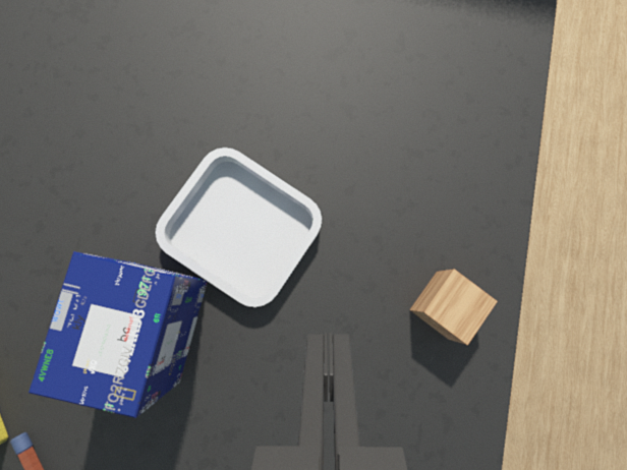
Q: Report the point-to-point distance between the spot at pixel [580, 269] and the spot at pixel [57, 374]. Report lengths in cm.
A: Approximately 141.6 centimeters
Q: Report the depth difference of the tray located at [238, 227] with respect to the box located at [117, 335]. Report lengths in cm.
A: Approximately 9.4 centimeters
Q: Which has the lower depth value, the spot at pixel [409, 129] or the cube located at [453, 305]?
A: The cube located at [453, 305]
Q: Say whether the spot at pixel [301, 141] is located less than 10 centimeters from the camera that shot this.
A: No
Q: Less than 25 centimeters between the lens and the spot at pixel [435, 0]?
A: No
